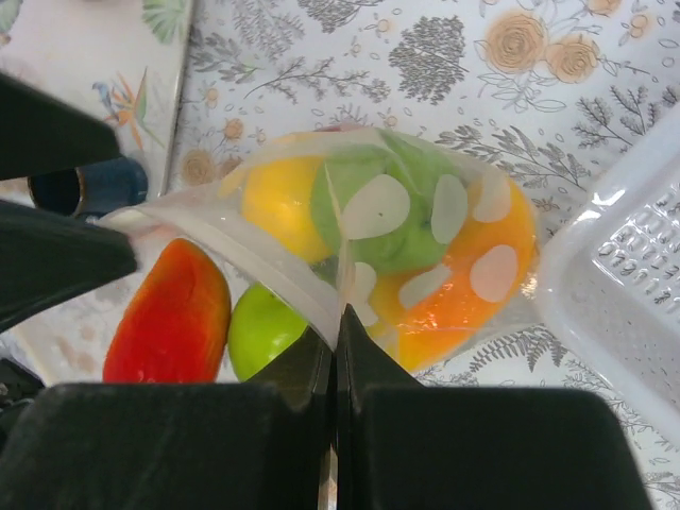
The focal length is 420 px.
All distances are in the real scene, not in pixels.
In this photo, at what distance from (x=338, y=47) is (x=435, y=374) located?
28.2 cm

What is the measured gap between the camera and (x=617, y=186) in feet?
0.65

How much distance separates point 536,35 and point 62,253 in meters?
0.32

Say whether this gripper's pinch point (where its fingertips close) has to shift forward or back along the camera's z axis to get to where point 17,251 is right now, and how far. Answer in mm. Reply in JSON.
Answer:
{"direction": "back", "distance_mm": 49}

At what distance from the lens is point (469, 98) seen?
12.19 inches

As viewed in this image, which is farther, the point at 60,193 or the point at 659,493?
the point at 60,193

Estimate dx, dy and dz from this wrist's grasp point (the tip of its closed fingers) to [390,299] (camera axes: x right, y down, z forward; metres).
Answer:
(0.026, 0.001, 0.059)

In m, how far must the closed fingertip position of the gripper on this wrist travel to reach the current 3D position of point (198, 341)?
0.11

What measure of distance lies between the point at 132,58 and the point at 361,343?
414 millimetres

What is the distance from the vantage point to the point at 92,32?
1.323ft

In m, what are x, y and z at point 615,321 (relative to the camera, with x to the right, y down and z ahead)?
(0.168, 0.038, 0.252)

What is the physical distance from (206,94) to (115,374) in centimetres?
27.4

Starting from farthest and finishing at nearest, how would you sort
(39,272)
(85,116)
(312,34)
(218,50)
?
1. (218,50)
2. (312,34)
3. (85,116)
4. (39,272)

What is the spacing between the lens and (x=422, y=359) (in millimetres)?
234

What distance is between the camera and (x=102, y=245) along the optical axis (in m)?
0.11

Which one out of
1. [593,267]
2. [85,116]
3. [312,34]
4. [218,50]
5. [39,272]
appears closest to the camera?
[39,272]

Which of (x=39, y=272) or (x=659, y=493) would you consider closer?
(x=39, y=272)

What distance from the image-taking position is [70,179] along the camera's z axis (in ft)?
1.24

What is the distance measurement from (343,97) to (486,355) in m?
0.24

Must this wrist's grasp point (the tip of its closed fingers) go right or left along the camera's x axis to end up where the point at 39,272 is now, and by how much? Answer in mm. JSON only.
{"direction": "left", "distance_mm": 76}

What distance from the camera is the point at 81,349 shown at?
49.4 cm

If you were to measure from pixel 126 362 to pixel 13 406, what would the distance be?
47.2cm

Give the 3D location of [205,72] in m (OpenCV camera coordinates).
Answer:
(-0.123, -0.171, 0.378)

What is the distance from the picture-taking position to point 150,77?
391 mm

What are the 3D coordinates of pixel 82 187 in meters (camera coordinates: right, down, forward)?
(-0.211, -0.059, 0.339)

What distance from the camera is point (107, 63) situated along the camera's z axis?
40.4cm
